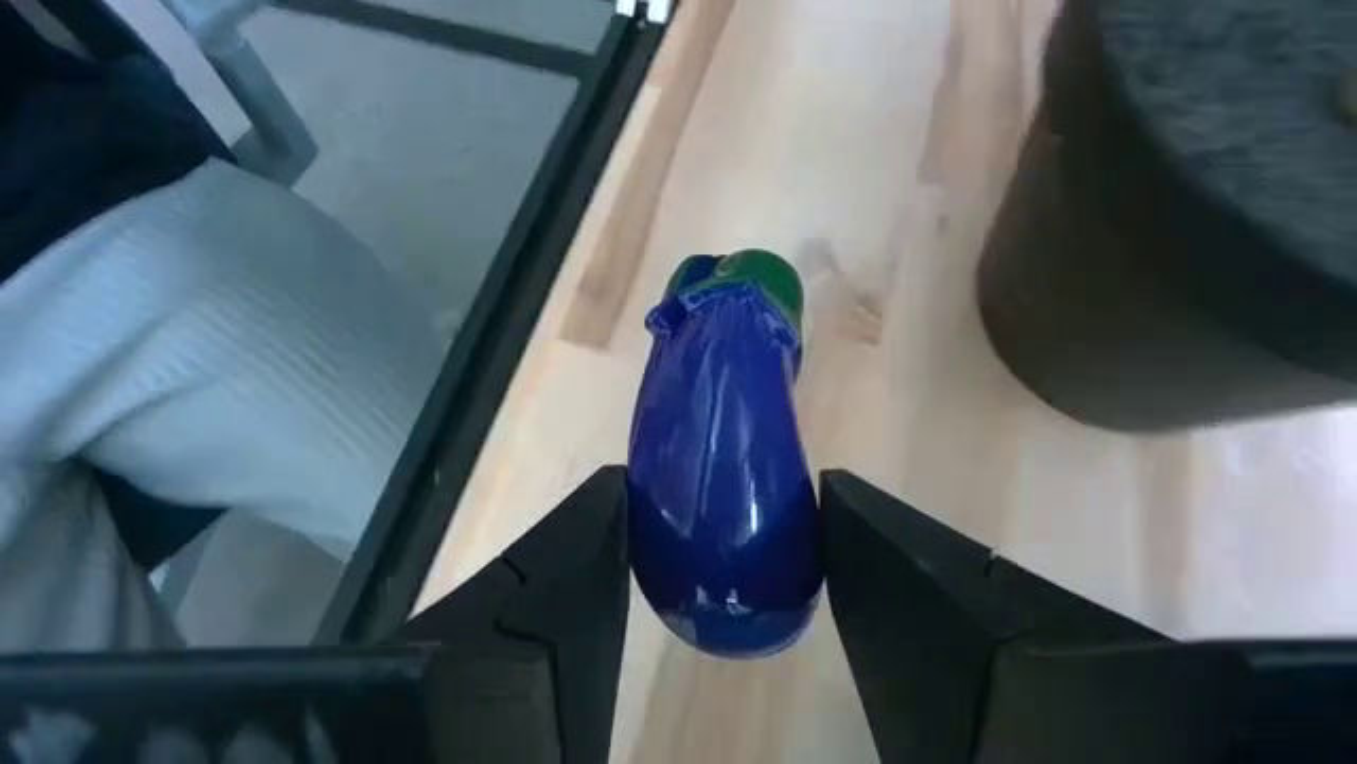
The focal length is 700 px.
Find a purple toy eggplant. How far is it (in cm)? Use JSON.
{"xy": [721, 425], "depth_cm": 9.9}
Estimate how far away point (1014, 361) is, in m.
0.193
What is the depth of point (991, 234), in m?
0.198
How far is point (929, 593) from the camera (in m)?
0.072
